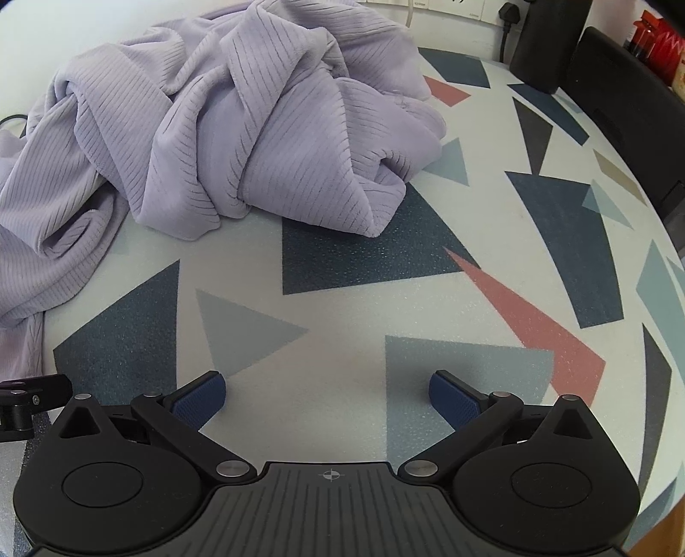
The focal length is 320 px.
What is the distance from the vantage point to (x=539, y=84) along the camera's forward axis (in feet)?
1.047

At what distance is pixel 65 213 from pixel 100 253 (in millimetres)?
44

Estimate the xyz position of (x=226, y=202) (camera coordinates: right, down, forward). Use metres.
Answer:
(-0.058, -0.055, 0.167)

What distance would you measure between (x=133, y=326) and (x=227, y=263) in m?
0.071

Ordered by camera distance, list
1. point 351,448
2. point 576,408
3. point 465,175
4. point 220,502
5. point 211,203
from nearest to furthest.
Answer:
1. point 220,502
2. point 576,408
3. point 351,448
4. point 211,203
5. point 465,175

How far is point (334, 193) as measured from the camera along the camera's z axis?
0.148 metres

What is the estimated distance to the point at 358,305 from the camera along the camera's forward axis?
177 millimetres

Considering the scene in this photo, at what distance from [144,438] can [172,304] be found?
0.113 metres

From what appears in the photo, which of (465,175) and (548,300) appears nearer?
(548,300)

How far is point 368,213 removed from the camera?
154mm

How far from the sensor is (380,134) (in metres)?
0.158

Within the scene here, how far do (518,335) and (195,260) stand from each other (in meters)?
0.207

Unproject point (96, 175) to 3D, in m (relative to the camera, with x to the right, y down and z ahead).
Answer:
(-0.151, -0.080, 0.154)

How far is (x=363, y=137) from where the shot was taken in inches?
6.10

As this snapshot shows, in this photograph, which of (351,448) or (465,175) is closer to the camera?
(351,448)

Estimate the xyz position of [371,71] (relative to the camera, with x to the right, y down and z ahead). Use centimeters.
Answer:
(3.2, -17.3, 19.6)

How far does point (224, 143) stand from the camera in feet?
0.464

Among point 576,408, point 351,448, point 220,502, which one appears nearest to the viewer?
point 220,502

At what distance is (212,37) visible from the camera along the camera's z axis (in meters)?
0.203

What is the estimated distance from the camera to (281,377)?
159mm

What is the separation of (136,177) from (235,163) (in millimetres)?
76

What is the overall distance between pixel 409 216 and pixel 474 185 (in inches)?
2.81

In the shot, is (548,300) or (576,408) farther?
(548,300)
